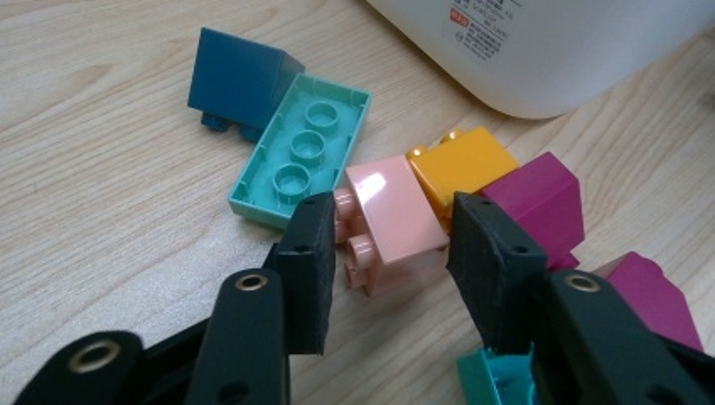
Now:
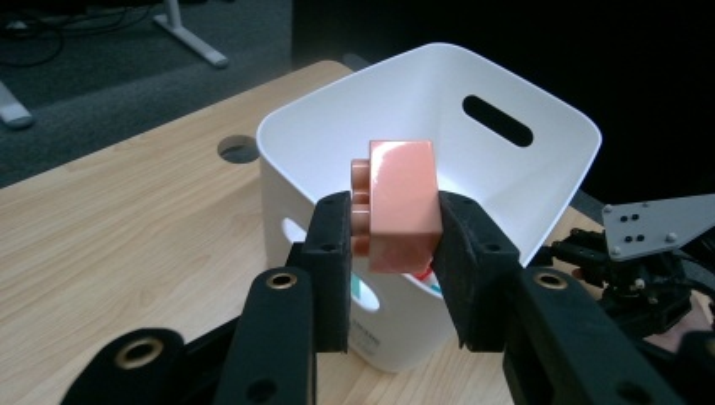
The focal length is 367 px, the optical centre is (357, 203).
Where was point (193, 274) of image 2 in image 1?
out of view
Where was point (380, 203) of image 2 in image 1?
moved
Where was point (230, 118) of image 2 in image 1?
out of view
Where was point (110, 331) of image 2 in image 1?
[76, 0]
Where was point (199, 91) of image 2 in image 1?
out of view
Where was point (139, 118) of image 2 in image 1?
out of view
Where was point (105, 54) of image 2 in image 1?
out of view
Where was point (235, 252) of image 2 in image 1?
out of view
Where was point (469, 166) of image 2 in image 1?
out of view
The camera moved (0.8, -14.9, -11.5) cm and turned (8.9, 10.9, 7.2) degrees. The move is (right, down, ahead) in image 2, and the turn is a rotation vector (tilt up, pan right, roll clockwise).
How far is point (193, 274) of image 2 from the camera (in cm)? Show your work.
Match in image 1: out of view, so can't triangulate
Estimated depth ≈ 31.5 cm
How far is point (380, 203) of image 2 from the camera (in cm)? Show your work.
Match in image 1: it moved, so can't triangulate
Estimated depth ≈ 10.5 cm
